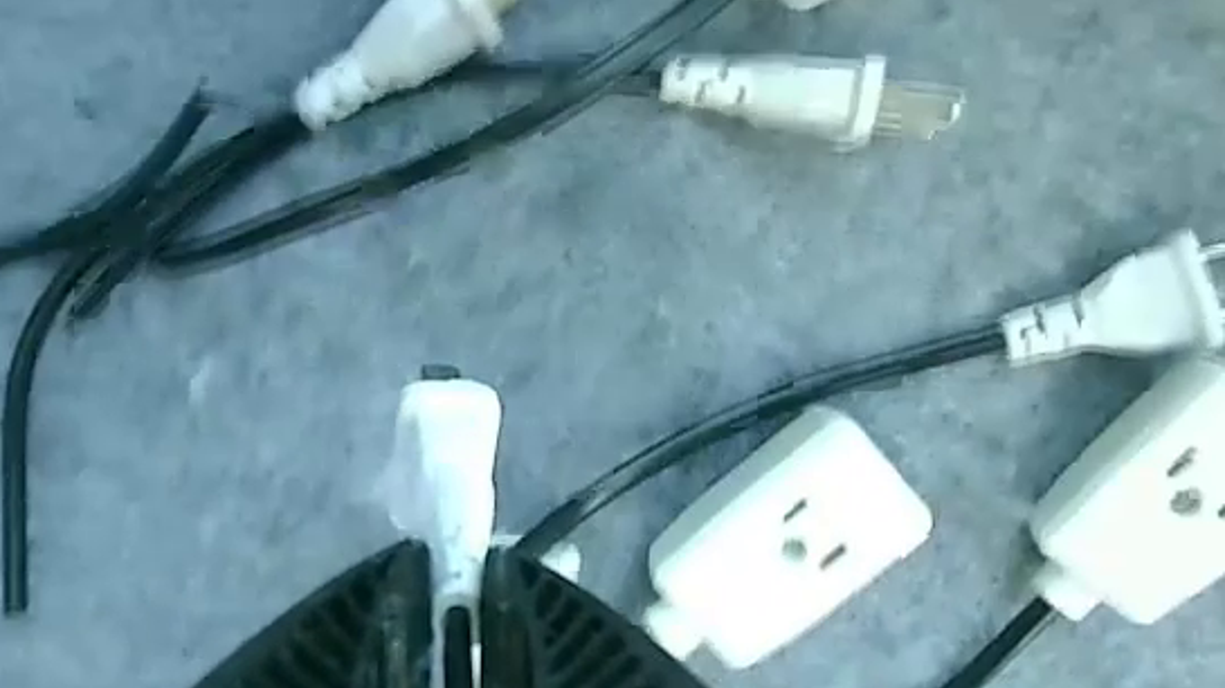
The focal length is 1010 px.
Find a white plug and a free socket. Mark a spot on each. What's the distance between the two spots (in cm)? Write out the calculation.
White plug: at (443, 457), depth ~ 13.5 cm
Free socket: at (790, 531), depth ~ 19.6 cm
Difference across the image ~ 6.4 cm
Depth difference = 19.6 - 13.5 = 6.1 cm
Total distance = sqrt(difference across the image**2 + depth difference**2) = sqrt(6.4**2 + 6.1**2) = 8.8 cm
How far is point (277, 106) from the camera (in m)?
0.198
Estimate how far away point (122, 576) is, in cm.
20.8
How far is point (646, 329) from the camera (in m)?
0.208
